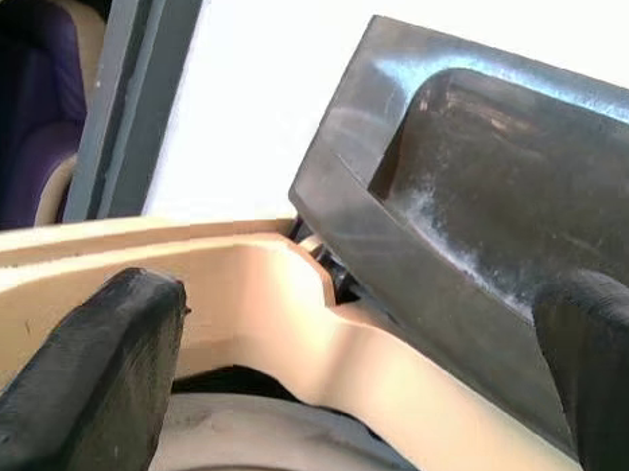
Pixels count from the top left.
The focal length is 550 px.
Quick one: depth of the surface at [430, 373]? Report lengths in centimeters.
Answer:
30.5 cm.
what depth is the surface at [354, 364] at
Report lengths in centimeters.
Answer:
32.5 cm.
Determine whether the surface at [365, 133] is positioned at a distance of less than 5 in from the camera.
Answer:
No.
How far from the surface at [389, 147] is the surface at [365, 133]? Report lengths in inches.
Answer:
0.7 in.
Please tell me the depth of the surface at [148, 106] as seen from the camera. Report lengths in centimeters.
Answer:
67.3 cm.
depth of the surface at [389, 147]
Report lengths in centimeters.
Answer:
31.9 cm.
